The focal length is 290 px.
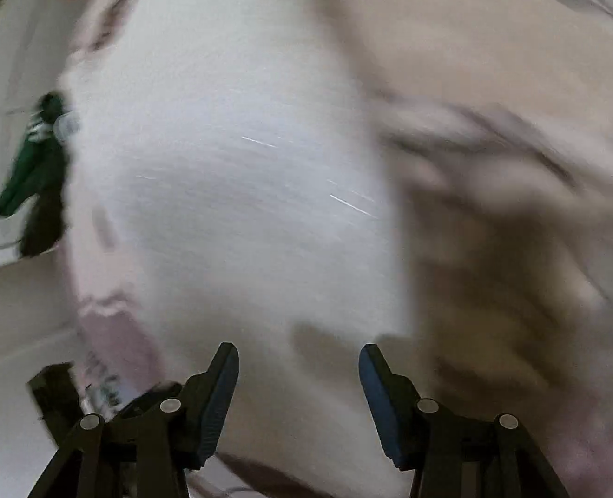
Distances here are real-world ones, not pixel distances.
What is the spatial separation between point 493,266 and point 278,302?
12.1 centimetres

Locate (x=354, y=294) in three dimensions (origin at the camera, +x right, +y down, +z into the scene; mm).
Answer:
(25, 23, 144)

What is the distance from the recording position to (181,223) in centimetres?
20.1

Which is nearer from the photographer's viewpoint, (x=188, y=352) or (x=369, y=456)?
(x=369, y=456)

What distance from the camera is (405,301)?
5.15 inches

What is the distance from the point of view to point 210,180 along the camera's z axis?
17.9cm

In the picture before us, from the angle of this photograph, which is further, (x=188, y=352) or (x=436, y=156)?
(x=188, y=352)

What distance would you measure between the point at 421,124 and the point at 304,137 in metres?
0.059

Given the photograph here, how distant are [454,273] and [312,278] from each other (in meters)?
0.074

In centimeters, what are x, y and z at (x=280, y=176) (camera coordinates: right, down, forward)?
(-1.4, -4.0, 15.2)

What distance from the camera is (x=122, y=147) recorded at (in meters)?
0.229

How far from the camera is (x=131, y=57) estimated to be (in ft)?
0.671

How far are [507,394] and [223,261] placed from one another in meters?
0.191

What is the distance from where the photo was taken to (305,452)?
0.187 m

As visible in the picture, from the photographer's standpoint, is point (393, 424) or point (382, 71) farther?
point (382, 71)

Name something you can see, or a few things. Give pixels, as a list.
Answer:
- green garment [33, 179]

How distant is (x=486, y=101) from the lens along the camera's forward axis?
0.092m

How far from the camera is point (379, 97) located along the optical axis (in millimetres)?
117
